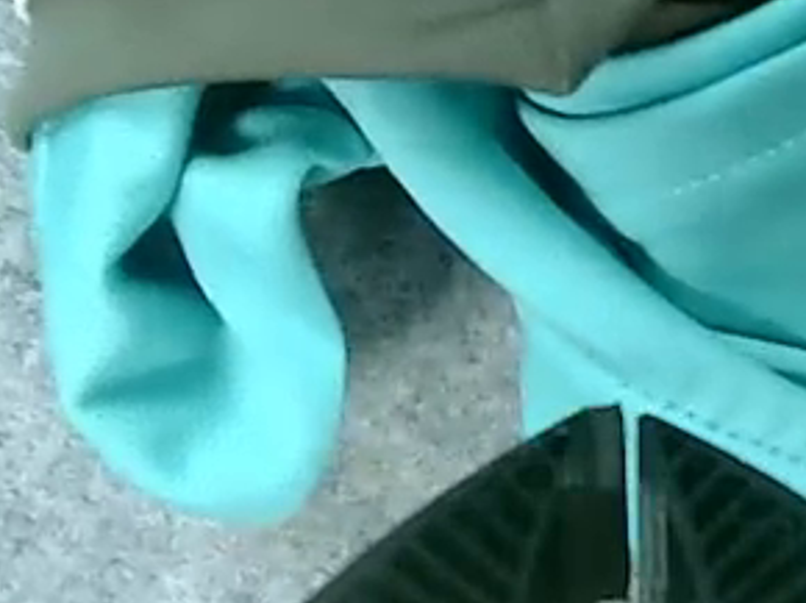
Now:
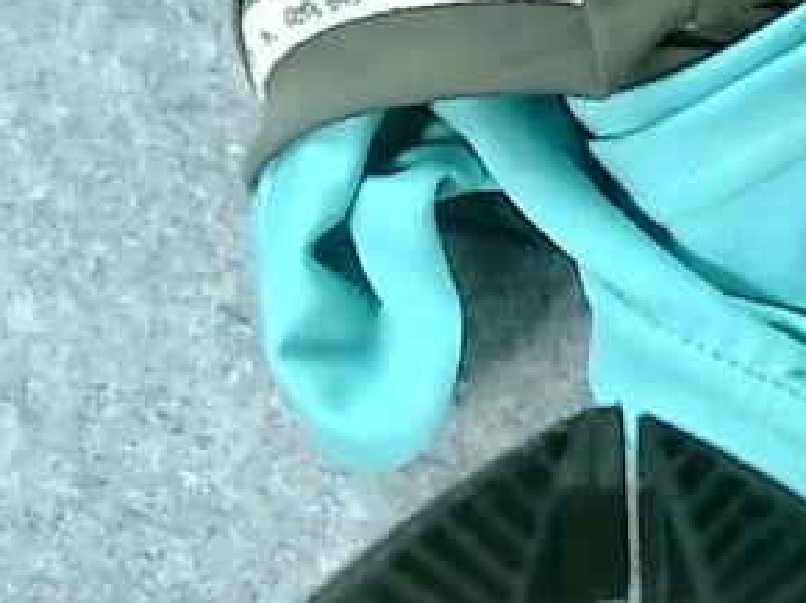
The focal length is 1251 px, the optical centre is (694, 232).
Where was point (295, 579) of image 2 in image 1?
[133, 601]
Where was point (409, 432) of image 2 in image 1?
[277, 485]
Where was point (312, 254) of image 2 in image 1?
[117, 271]
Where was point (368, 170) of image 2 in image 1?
[194, 150]
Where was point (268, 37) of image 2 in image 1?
out of view
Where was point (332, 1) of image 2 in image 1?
out of view
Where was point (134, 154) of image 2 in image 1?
out of view
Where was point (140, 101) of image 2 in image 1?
out of view
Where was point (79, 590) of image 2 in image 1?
out of view
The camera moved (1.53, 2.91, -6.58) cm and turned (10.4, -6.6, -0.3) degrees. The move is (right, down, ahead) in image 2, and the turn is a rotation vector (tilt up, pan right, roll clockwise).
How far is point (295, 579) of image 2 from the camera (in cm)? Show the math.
In image 1: (133, 601)
Lens distortion: small
Corrected for the turn = (133, 601) rotated by (-10.4, 6.6, 0.3) degrees = (263, 838)
Shift in y = 838 - 579 = 259 px
Pixels from centre = 838 - 232 = 606 px
Depth = (focal length * move down - pixels from centre * move ahead) / shift = (1251 * 2.91 - 606 * (-6.58)) / 259 = (3640.41 - (-3987.48)) / 259 = 7627.89 / 259 = 29.5 cm
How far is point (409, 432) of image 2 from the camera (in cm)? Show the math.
In image 1: (277, 485)
Lens distortion: small
Corrected for the turn = (277, 485) rotated by (-10.4, 6.6, 0.3) degrees = (412, 719)
Shift in y = 719 - 432 = 287 px
Pixels from centre = 719 - 232 = 487 px
Depth = (focal length * move down - pixels from centre * move ahead) / shift = (1251 * 2.91 - 487 * (-6.58)) / 287 = (3640.41 - (-3204.46)) / 287 = 6844.87 / 287 = 23.8 cm
